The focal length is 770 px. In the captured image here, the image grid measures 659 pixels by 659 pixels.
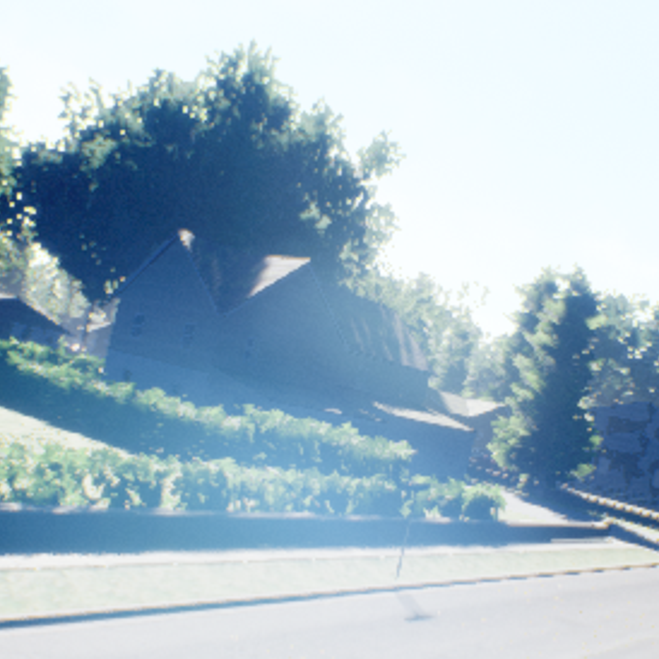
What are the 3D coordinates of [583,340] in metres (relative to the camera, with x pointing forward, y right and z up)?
(51.21, 17.29, -0.94)

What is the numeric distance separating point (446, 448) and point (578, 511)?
9.54 meters

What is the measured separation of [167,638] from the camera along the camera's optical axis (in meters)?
11.5

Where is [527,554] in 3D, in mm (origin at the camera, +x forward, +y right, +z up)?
(25846, 6998, -7946)

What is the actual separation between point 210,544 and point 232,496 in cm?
238

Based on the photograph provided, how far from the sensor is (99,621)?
11.7 m

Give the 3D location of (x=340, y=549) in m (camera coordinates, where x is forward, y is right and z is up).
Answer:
(20.11, 0.34, -5.97)

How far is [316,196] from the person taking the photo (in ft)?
215

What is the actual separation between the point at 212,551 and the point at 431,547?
28.9ft

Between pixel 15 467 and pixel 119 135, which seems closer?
pixel 15 467

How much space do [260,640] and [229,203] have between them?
50877 mm

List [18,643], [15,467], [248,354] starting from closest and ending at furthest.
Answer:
[18,643] → [15,467] → [248,354]

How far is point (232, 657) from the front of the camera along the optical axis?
11196 mm

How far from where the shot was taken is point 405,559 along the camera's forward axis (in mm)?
20600

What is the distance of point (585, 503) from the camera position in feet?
165

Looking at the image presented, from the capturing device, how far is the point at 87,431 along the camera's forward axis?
3398 cm

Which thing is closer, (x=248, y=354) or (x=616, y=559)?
(x=616, y=559)

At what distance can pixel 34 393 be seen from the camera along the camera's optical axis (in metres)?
37.8

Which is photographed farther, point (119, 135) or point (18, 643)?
point (119, 135)

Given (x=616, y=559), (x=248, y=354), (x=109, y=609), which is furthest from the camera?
(x=248, y=354)

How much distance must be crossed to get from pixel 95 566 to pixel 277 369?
32170 mm

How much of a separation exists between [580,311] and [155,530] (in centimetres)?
4172

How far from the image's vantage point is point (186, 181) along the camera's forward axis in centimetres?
5568
